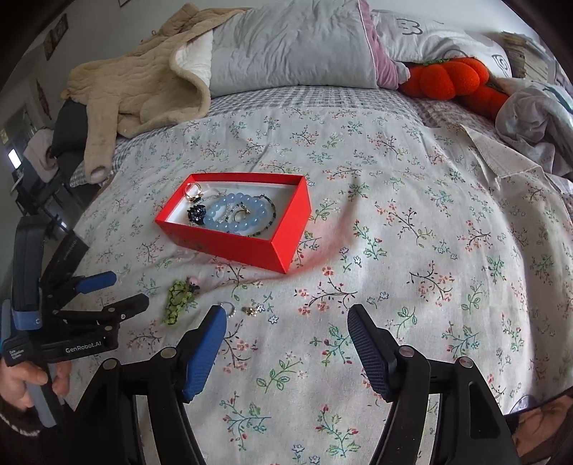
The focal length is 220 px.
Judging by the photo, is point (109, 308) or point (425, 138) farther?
point (425, 138)

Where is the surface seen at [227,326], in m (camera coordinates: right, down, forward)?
(-0.060, 0.075, 0.209)

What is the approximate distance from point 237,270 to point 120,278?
0.685 feet

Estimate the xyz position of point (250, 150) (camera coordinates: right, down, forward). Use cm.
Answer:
(-7.7, -20.9, 41.7)

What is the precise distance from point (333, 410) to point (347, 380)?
3.0cm

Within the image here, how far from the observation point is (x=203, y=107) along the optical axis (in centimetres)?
47.1

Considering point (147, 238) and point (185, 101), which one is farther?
point (185, 101)

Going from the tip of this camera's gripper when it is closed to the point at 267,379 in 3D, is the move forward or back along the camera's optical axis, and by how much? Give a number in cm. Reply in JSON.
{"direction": "forward", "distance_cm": 4.1}

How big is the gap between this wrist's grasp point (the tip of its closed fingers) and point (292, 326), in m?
0.080

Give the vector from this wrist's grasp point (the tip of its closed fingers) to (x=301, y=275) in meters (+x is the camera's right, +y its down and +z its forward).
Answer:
(0.013, -0.013, 0.089)

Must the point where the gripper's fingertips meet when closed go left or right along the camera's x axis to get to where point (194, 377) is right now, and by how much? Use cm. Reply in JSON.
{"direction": "left", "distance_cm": 3.6}

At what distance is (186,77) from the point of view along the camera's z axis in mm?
445

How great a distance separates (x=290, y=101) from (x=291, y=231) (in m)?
0.443

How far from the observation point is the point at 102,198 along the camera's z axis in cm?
45.0

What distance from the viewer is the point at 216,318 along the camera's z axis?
10.1cm

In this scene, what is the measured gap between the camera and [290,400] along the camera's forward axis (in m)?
0.157

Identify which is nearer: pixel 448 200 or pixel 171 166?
pixel 448 200

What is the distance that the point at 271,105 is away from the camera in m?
0.460

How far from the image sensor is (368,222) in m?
0.248

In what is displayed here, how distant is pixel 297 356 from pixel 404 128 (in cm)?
44.6

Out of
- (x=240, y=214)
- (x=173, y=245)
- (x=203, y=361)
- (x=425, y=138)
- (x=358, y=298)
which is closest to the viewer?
(x=203, y=361)

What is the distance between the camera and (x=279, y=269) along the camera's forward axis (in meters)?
0.226

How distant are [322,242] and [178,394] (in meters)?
0.217

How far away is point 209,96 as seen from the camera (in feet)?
1.535

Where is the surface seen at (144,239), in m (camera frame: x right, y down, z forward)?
(-0.235, -0.021, 0.309)

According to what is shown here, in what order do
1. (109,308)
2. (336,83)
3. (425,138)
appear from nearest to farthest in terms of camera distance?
1. (109,308)
2. (425,138)
3. (336,83)

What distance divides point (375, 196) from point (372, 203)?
1.4 centimetres
